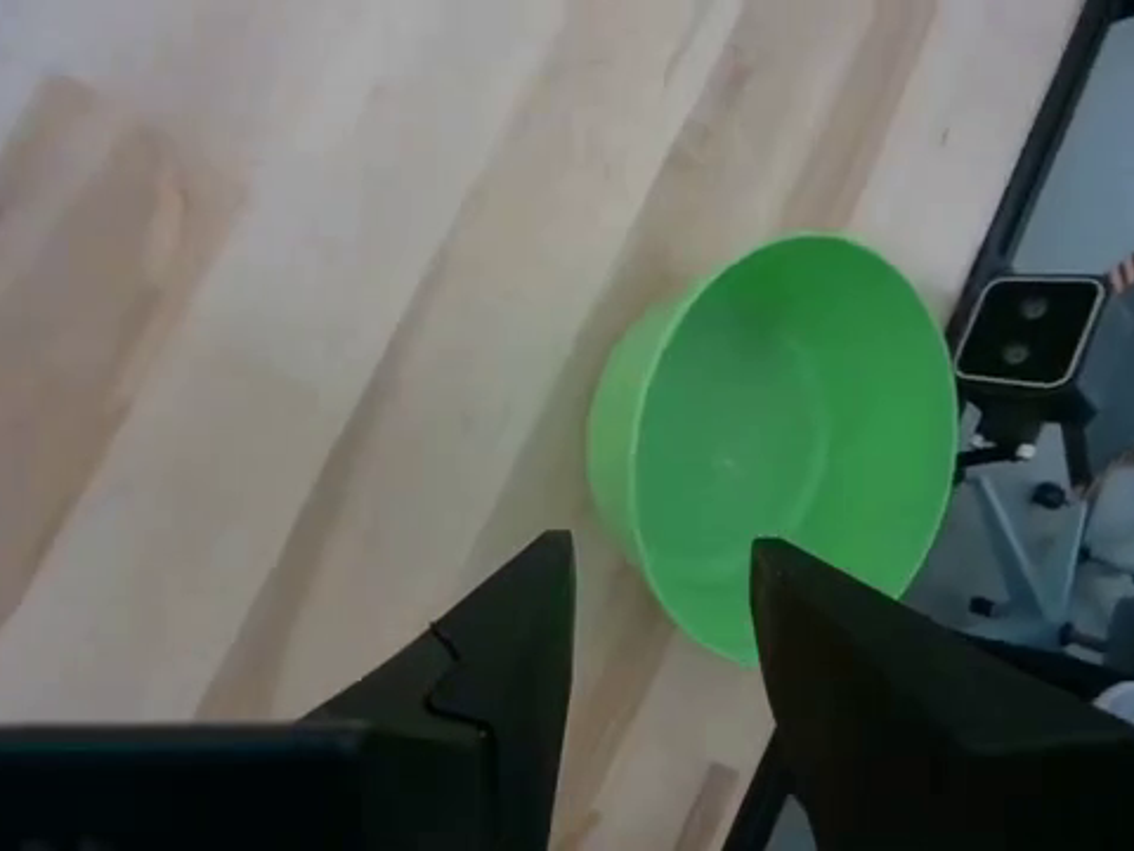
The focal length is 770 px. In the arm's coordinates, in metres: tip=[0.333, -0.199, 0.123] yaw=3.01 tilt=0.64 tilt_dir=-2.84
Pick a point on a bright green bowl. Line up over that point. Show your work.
Bright green bowl: pixel (773, 400)
Where the gripper would land: (371, 463)
Gap right in the image ≈ 0.137 m
Gap up in the image ≈ 0.014 m
Image right, in the arm's axes = (cos(yaw), sin(yaw)) = (cos(3.01), sin(3.01)) = (-0.991, 0.131)
Image up, in the arm's axes = (-sin(yaw), cos(yaw)) = (-0.131, -0.991)
Move = gap right × image right + gap up × image up = 0.137 × (-0.991, 0.131) + 0.014 × (-0.131, -0.991) = (-0.138, 0.004) m
Goal = tip + move = (0.333, -0.199) + (-0.138, 0.004) = (0.195, -0.195) m
Distance to move = √((-0.138)² + 0.004²) = 0.138 m
Lined up before the move (within 0.02 m)? 0.138 ≥ 0.02, so no
